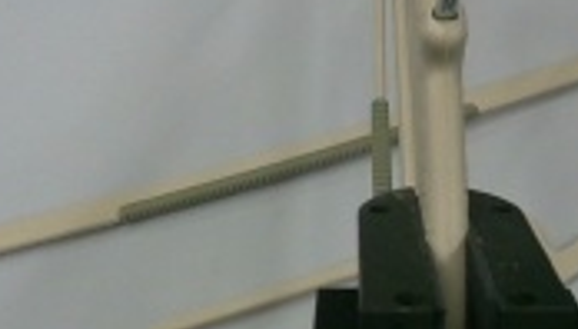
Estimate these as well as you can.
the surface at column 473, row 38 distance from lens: 12.5 in.
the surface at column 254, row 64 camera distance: 12.6 in.
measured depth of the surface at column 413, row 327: 3.1 in.
